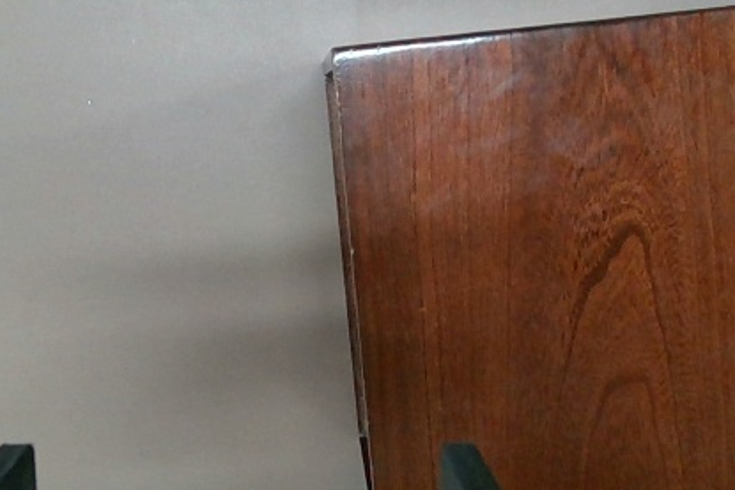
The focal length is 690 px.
**Is the block on the gripper's right or left side? Tell me briefly.**
It's right for the block.

**I want to point straight at the block. In my camera view, up or down? Tell me briefly.**
Nudge it up.

